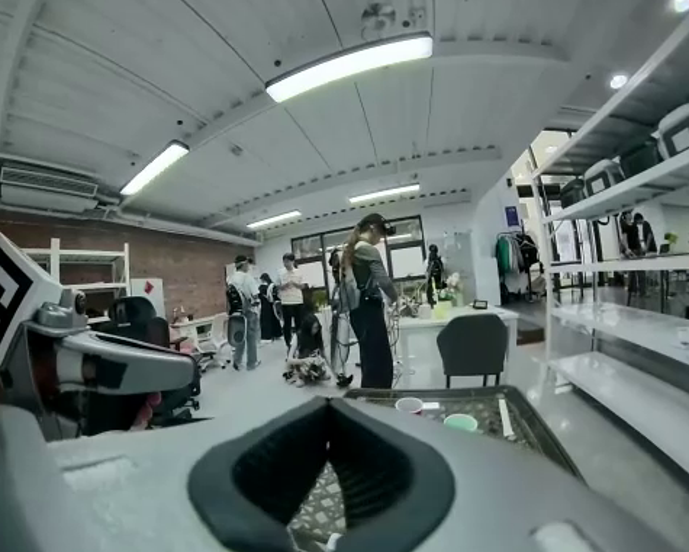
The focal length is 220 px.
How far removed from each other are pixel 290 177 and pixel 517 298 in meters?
5.15

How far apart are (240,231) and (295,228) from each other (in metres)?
1.36

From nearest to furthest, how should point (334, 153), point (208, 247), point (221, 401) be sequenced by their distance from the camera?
point (221, 401) → point (334, 153) → point (208, 247)

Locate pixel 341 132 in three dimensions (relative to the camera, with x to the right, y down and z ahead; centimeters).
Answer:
(-1.7, -175.4, 244.4)

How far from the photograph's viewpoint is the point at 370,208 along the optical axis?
16.733 feet

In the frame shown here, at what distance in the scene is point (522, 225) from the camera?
4221 mm

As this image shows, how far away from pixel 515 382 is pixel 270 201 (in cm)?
436.0

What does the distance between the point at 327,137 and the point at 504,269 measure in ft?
13.89

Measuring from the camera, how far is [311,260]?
16.606 ft

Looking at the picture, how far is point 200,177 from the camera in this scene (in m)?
2.75

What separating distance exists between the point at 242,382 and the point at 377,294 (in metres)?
2.17

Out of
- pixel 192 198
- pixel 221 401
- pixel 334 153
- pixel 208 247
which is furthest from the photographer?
pixel 208 247

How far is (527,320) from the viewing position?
2900 millimetres

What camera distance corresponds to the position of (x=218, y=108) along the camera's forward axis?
1.66m

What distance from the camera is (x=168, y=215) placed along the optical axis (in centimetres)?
360.0

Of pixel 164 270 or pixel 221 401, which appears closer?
pixel 221 401

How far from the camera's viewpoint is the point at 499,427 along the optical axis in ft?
1.46

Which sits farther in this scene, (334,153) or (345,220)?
(345,220)

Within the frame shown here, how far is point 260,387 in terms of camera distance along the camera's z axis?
7.424 feet

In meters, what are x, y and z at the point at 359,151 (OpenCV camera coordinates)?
(0.219, -1.756, 2.897)

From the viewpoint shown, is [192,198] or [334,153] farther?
[192,198]

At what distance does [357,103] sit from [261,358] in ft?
12.47

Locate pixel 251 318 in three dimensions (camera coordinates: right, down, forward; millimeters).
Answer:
(-1306, 597, 2878)
